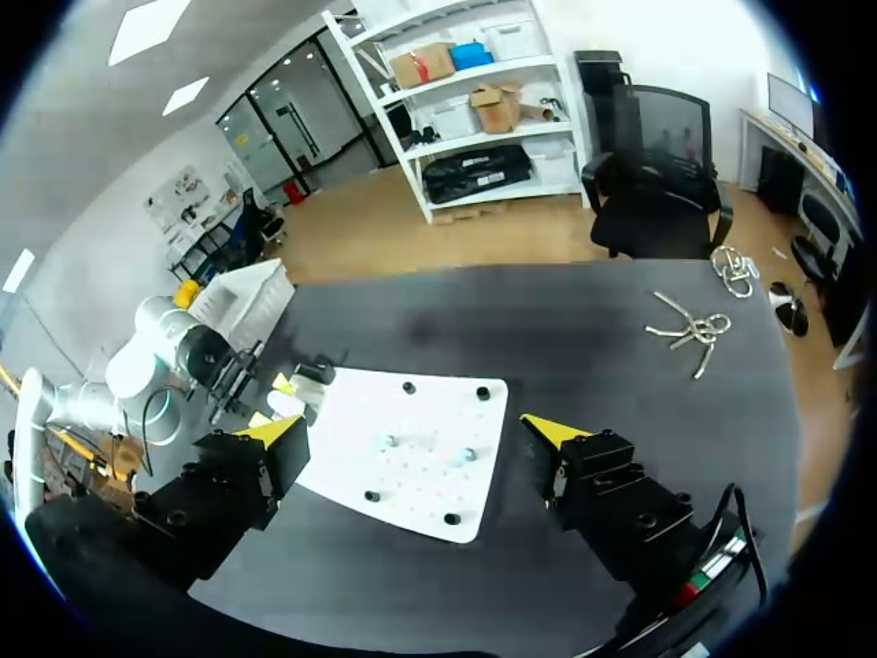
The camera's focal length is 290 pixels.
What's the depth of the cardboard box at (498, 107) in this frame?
Looks like 1204 mm.
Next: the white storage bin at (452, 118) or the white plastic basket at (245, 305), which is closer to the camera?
The nearer one is the white plastic basket.
